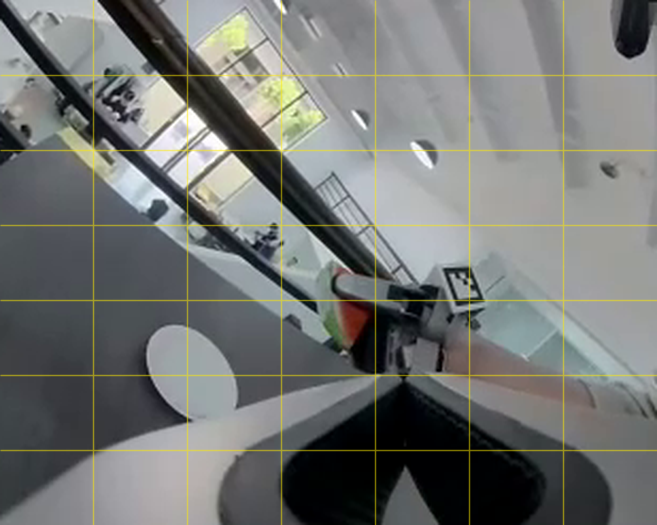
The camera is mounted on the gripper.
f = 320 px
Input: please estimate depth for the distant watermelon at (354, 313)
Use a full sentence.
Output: The distant watermelon at (354, 313) has a depth from the camera of 0.359 metres.
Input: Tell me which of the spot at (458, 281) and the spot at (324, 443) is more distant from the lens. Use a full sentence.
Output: Depth comparison of the spot at (458, 281) and the spot at (324, 443): the farther is the spot at (458, 281).
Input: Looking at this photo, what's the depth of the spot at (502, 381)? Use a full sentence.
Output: Looking through the camera, the spot at (502, 381) is about 0.331 metres away.
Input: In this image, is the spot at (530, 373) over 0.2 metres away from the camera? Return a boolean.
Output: True
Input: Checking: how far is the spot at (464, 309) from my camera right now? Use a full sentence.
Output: The estimated depth of the spot at (464, 309) from the camera is 0.354 metres.
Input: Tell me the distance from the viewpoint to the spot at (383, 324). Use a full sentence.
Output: From where the picture was taken, the spot at (383, 324) is about 0.370 metres away.
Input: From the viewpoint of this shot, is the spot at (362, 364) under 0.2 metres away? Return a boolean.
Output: False
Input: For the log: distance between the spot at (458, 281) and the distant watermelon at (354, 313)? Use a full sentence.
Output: Between the spot at (458, 281) and the distant watermelon at (354, 313), the distance is 0.134 metres.
